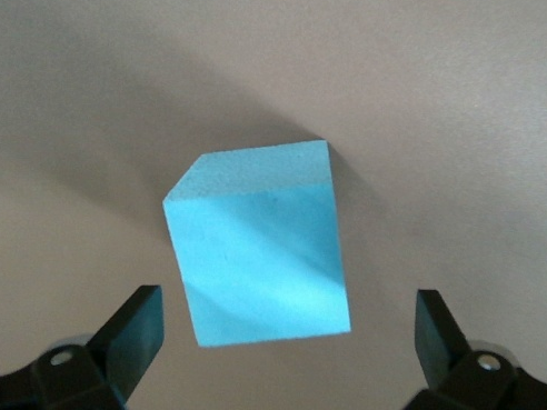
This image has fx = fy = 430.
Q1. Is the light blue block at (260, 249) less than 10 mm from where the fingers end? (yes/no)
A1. no

